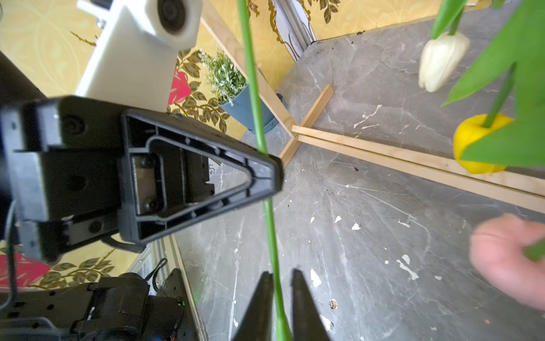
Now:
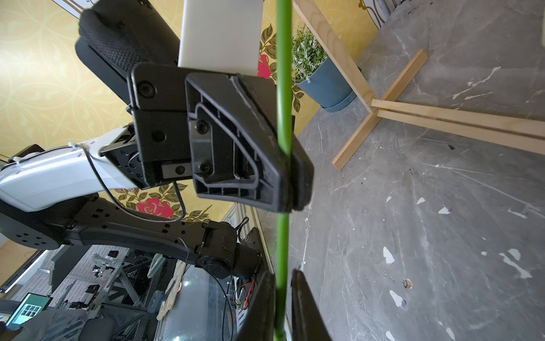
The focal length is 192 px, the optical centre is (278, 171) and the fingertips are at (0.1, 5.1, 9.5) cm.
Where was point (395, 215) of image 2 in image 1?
[318, 235]
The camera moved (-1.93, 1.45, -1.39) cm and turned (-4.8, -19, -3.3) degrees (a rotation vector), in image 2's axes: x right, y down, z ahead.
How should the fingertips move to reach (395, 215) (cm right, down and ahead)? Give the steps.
Same point in image 1: (318, 235)
Lens distortion: small, but non-square pixels can throw off triangulation
Depth by eye ~ 28.3 cm
Right of the camera ~ 17.3 cm
Down from the camera ~ 6.0 cm
Offset = (right, down, depth) - fingertips = (17.3, 6.0, 28.3) - (0.1, 5.1, 9.5) = (17.2, 0.9, 18.8) cm
Between the fingers? no
